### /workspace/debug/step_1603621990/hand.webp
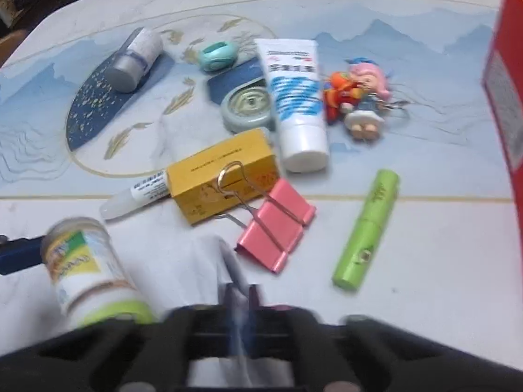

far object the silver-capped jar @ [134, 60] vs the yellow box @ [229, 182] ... the silver-capped jar
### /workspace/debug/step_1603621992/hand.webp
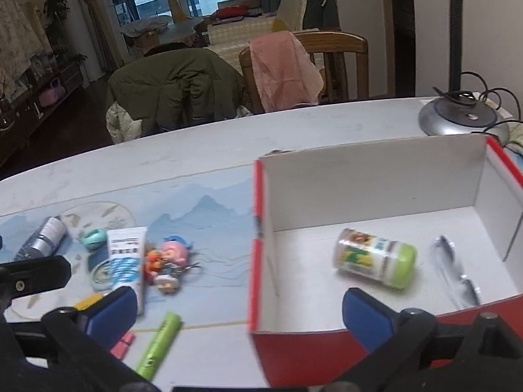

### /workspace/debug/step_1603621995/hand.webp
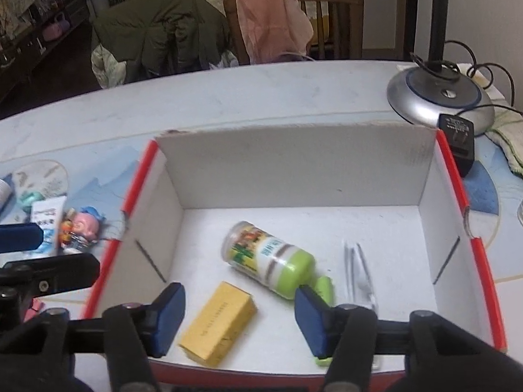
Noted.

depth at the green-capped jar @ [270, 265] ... 29.3 centimetres
